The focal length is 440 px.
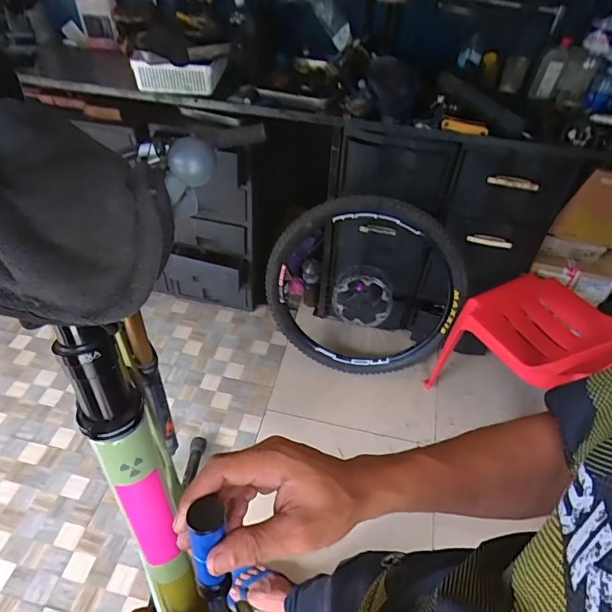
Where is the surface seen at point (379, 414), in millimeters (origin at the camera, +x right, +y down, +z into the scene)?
(255, 376, 1536)

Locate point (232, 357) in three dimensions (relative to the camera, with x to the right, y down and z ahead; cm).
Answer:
(-28.3, 19.9, 169.1)

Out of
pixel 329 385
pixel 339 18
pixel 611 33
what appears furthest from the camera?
pixel 329 385

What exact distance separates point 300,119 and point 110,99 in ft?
2.007

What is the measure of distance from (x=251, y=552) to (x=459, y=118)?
49.50 inches

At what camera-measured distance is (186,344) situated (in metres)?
1.745

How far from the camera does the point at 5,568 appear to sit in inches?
46.85

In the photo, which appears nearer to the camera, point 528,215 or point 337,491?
point 337,491

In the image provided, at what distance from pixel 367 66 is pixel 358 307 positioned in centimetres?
71.8

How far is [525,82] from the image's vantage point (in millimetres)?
1406

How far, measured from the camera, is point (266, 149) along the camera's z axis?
1427 mm

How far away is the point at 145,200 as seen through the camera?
0.220m

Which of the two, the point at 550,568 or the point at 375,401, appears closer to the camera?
the point at 550,568

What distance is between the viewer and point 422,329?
1680 mm

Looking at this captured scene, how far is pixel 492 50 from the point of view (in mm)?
1412

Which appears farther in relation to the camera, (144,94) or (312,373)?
(312,373)

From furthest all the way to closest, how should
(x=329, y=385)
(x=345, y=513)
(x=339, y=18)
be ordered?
(x=329, y=385), (x=339, y=18), (x=345, y=513)

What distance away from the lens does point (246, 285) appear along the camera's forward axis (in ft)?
5.849

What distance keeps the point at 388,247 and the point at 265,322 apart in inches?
24.71

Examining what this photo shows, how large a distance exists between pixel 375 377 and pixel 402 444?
0.920 ft

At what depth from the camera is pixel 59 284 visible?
0.679 ft

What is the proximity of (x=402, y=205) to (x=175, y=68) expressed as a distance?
0.742 meters

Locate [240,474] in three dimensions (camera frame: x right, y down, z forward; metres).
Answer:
(-0.045, 0.116, 0.305)
